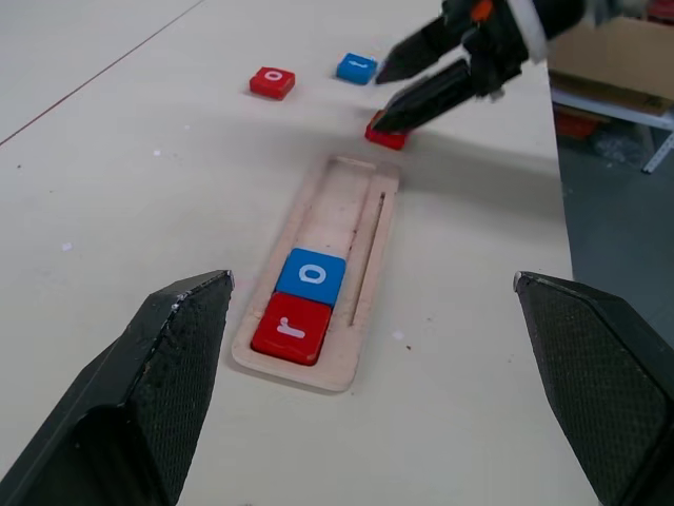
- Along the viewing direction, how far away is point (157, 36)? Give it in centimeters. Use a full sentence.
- The camera sees point (157, 36) at a depth of 35.8 cm.
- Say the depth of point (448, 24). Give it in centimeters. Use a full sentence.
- The depth of point (448, 24) is 24.6 cm.
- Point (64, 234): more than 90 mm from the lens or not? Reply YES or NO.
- YES
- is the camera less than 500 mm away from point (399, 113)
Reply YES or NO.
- YES
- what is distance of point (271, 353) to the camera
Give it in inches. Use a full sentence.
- Point (271, 353) lies at roughly 7.3 in from the camera.
